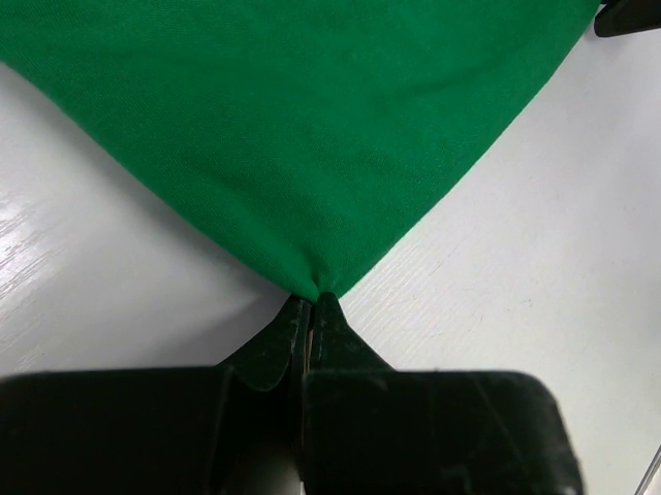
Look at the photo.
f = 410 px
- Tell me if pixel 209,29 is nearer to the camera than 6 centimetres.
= Nope.
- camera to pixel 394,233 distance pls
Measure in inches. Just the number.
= 6.5
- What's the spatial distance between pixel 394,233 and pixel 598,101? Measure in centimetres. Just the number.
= 17.0
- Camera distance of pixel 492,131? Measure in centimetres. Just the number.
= 18.6
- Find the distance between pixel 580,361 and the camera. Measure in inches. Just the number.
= 10.4
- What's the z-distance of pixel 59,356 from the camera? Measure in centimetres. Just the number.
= 11.2
